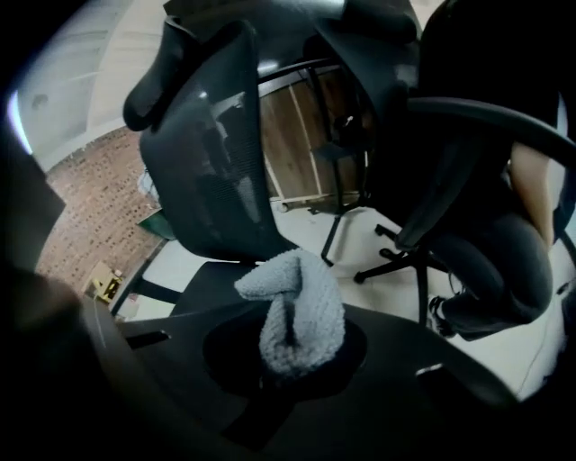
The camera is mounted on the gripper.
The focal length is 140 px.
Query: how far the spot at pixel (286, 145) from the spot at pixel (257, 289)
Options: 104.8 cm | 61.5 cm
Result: 104.8 cm
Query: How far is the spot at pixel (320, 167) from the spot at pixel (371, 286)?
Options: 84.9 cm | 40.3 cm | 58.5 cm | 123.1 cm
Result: 84.9 cm
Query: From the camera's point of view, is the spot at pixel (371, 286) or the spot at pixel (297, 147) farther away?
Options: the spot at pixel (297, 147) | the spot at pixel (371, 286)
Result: the spot at pixel (297, 147)
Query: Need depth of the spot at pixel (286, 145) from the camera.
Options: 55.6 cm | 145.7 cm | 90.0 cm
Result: 90.0 cm
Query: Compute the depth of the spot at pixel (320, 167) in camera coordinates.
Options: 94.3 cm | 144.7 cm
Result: 94.3 cm
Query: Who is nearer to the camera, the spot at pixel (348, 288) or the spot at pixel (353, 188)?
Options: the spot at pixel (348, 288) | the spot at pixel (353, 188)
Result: the spot at pixel (348, 288)
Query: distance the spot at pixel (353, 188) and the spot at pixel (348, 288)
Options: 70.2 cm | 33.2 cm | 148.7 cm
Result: 70.2 cm
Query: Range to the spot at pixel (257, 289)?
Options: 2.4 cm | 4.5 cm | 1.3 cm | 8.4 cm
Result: 8.4 cm
